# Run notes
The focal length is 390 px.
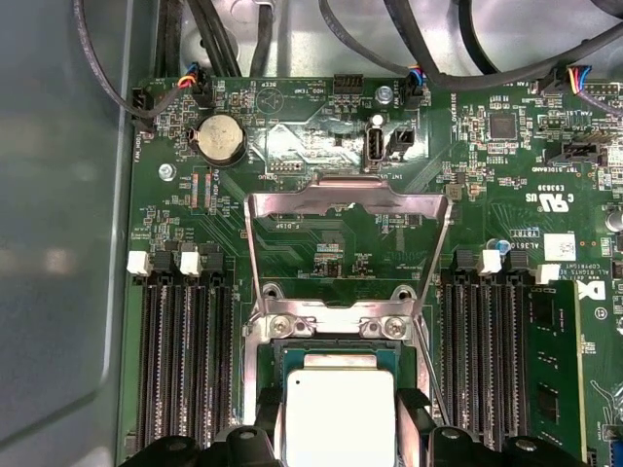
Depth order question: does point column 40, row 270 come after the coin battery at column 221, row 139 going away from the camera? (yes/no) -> no
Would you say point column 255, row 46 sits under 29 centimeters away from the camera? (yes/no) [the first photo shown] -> yes
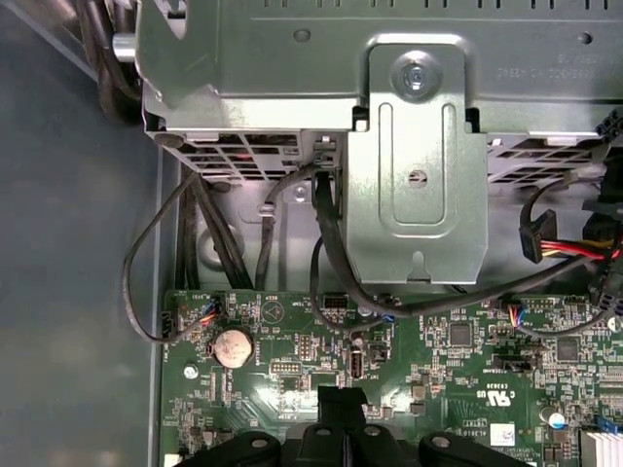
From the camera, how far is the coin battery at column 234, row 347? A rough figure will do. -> 20 centimeters
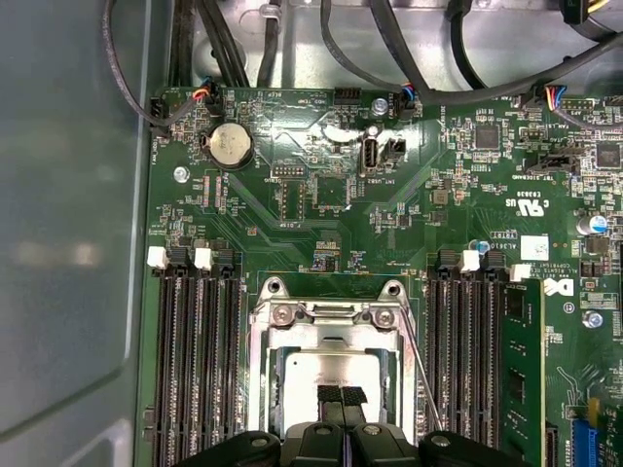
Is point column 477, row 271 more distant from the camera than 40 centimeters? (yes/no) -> no
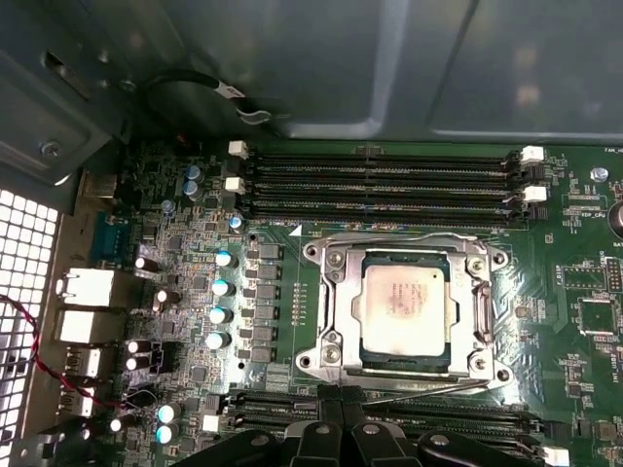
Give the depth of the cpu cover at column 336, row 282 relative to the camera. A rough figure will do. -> 19 centimeters
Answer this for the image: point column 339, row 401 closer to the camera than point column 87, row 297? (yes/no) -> yes
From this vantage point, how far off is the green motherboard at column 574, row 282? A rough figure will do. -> 19 centimeters
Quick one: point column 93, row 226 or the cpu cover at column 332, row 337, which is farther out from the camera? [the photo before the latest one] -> the cpu cover at column 332, row 337
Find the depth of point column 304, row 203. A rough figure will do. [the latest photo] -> 21 centimeters
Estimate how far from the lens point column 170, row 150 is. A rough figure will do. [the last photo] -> 22 centimeters
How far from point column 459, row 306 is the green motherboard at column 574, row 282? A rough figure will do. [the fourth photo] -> 6 centimeters
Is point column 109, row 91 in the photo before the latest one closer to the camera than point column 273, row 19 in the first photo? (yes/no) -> yes
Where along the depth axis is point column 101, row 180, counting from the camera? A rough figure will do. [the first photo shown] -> 15 centimeters
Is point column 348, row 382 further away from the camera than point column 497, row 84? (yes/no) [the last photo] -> yes
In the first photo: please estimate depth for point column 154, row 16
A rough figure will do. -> 19 centimeters
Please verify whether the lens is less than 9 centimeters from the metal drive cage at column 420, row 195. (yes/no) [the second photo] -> no
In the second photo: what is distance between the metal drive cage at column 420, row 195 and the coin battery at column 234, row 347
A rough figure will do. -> 13 centimeters
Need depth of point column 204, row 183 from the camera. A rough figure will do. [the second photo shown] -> 22 centimeters
